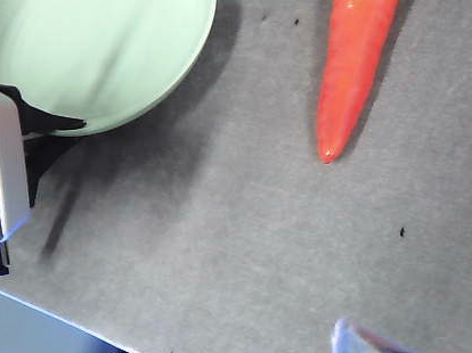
**To drag the green plate near (96,40) away from the centre of the photo, which way should it be pulled, right or left?**
left

**If the green plate near (96,40) swapped spots with whatever lies at the centre of the frame, would the green plate near (96,40) head left or right?**
right

